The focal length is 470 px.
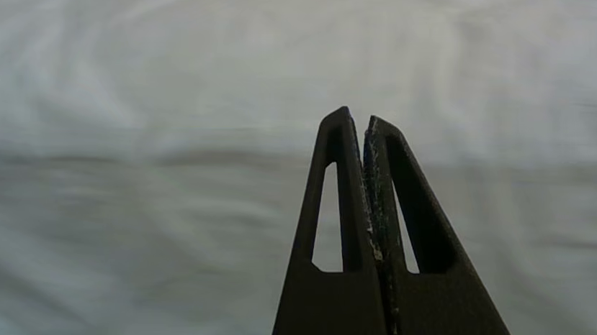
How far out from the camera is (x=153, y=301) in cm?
39.7

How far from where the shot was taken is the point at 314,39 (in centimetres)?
31.8

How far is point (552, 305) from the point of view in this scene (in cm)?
32.3

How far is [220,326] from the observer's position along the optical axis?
1.329ft

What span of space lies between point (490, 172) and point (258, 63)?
0.17m

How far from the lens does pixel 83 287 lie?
393 millimetres

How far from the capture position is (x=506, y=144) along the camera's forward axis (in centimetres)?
27.3

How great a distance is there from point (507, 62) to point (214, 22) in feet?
0.67

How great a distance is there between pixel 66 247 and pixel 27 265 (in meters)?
0.04

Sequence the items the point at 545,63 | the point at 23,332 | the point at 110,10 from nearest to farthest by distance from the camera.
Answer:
the point at 545,63, the point at 110,10, the point at 23,332

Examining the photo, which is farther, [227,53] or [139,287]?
[139,287]

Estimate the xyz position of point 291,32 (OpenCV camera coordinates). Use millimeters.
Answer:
(-5, -94, 323)

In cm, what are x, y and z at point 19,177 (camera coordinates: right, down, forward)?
(-19.5, 0.7, 33.7)

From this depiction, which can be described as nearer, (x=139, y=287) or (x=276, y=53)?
(x=276, y=53)

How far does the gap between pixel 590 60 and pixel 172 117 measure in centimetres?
26.9

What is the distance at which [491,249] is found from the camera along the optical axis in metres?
0.30

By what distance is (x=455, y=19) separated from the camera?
32.6cm

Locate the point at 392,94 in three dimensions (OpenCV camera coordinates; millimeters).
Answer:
(60, -47, 293)

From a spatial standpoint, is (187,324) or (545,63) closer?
(545,63)

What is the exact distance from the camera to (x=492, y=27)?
31.2cm

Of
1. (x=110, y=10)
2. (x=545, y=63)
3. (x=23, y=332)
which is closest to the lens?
(x=545, y=63)

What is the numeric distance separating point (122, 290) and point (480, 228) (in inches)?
11.22

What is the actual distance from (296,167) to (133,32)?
15.7 centimetres
